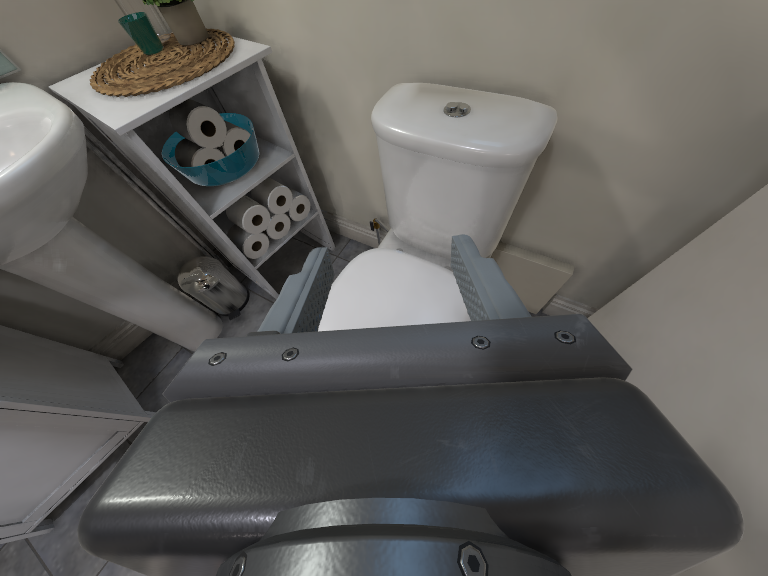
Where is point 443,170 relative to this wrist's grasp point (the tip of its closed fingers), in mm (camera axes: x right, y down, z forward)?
(118, -222, 397)

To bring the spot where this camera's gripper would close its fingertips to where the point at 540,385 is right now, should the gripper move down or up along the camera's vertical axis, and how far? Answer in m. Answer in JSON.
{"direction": "down", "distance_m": 0.040}

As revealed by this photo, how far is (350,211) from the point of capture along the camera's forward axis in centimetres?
125.2

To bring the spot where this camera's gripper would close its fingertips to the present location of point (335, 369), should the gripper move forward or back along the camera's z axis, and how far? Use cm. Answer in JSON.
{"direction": "back", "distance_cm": 9.5}

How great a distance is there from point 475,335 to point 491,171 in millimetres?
536

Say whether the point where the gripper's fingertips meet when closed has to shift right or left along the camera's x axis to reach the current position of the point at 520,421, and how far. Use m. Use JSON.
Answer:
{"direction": "right", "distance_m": 0.022}

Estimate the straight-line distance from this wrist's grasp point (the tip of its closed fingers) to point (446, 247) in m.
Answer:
0.626

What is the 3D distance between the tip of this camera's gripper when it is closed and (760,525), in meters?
0.377

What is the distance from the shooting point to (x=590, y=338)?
67 millimetres

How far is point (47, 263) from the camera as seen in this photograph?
66.3cm

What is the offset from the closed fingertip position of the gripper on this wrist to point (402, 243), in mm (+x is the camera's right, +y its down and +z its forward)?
(54, -121, 694)

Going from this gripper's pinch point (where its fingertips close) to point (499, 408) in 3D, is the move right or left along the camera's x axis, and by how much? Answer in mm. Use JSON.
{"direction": "right", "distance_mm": 19}

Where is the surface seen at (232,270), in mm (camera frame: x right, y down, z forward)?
(-766, -89, 1382)

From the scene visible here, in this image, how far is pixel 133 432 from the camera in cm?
103.1

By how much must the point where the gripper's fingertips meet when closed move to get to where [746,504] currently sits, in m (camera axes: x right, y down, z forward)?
(0.312, 0.208, 0.076)

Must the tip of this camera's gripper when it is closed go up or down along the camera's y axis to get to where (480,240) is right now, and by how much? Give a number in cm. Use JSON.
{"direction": "up", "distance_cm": 10.2}

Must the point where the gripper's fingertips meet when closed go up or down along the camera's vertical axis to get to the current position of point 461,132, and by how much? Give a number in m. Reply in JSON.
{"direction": "up", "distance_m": 0.272}

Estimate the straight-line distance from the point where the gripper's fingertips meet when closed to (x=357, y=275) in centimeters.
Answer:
59.2

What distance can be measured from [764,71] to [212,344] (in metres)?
0.790

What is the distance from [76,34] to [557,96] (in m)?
1.188
